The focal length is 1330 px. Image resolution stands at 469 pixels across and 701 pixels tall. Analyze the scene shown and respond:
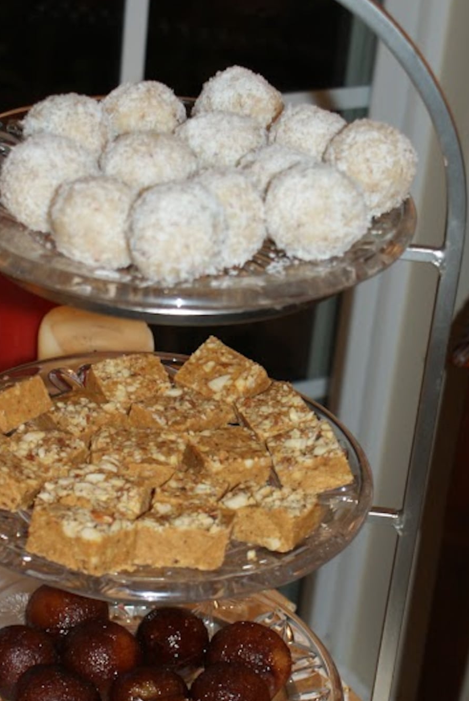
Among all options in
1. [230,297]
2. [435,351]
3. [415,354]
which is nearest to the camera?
[230,297]

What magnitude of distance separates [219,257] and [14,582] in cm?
43

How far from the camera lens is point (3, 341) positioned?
4.28ft

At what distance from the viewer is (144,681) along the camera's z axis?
34.8 inches

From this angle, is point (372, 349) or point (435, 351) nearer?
point (435, 351)

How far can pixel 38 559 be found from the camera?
82 centimetres

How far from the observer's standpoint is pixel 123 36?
1.83 meters

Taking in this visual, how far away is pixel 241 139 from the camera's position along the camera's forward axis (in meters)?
0.89

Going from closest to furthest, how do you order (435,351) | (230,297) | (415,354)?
(230,297) → (435,351) → (415,354)

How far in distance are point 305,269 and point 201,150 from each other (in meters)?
0.16

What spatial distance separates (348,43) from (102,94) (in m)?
0.45

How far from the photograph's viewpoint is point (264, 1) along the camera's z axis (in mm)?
1929

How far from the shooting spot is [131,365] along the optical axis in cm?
101

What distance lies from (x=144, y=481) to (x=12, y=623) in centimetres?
22

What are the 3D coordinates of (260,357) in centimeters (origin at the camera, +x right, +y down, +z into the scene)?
(4, 1, 223)

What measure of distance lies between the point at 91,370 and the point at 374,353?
1.09 metres

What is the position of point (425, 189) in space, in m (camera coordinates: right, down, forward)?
(0.27, -0.23, 1.91)

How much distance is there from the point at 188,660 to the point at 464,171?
0.40 meters

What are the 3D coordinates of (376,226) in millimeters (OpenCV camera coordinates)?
(89, -77, 842)

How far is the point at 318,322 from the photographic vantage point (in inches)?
87.5

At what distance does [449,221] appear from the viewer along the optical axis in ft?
2.69

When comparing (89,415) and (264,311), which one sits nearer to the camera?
(264,311)
